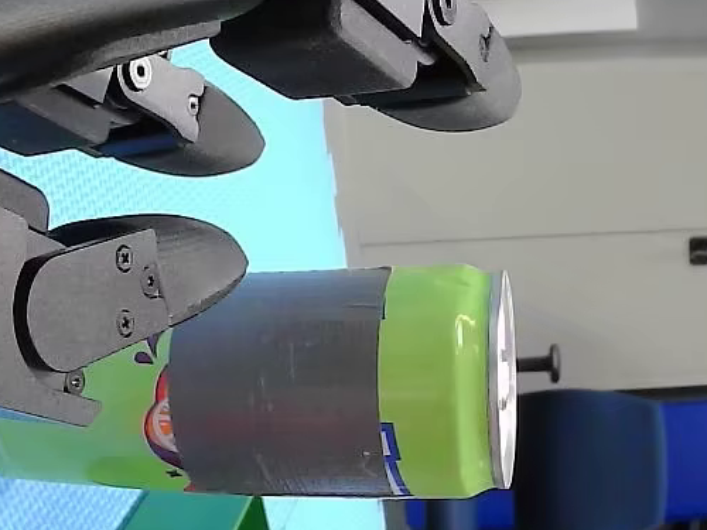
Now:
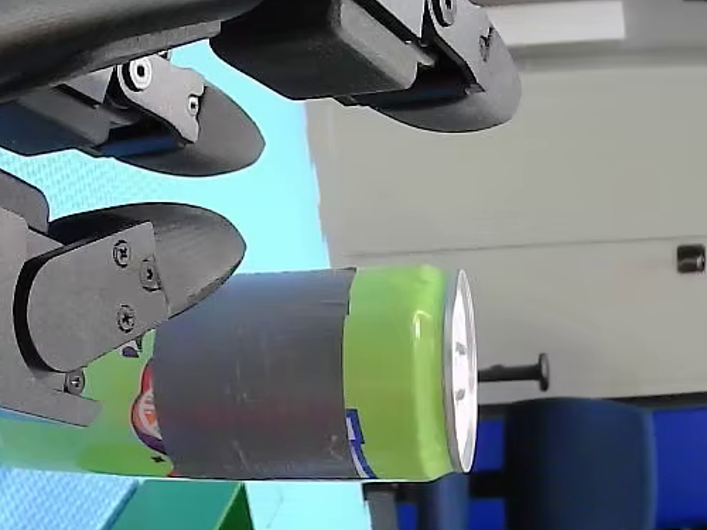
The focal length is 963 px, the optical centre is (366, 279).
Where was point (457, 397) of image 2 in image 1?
[500, 408]
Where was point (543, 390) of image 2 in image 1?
[554, 382]
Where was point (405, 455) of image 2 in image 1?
[444, 472]
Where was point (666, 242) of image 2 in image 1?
[678, 233]
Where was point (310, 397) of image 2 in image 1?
[341, 409]
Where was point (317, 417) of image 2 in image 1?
[349, 431]
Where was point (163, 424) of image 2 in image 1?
[179, 437]
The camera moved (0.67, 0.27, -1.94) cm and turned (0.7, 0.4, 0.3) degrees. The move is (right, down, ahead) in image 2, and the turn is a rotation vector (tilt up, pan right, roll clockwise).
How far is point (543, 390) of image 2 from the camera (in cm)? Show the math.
In image 1: (554, 382)
Lens distortion: small
Corrected for the turn = (554, 382) rotated by (-0.7, -0.4, -0.3) degrees = (548, 393)
Shift in x = 548 - 543 = 5 px, too small to triangulate
Estimated depth ≈ 208.7 cm
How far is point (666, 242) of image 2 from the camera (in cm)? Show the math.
In image 1: (678, 233)
Lens distortion: too large to triangulate
Estimated depth ≈ 188.7 cm
